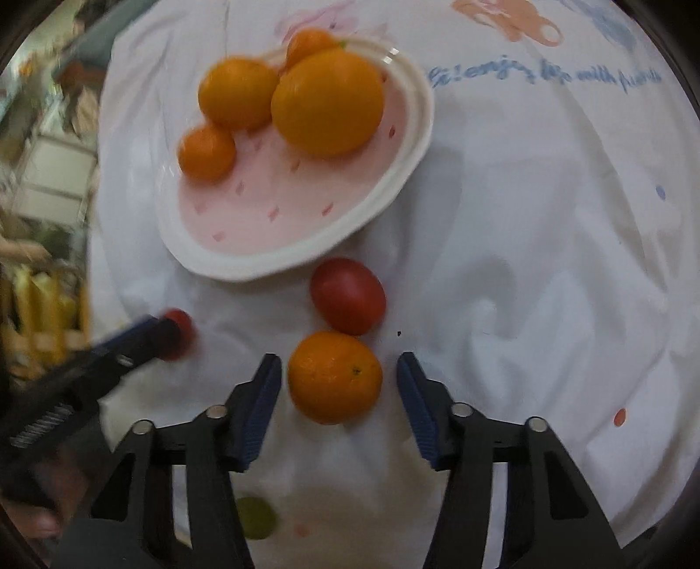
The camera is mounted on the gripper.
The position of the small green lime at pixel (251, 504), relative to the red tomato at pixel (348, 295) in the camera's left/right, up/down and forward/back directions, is 58 millimeters to the left, 131 millimeters down and 5 millimeters forward.
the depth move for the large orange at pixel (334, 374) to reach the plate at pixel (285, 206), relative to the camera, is farther
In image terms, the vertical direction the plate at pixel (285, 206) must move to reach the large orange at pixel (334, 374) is down.
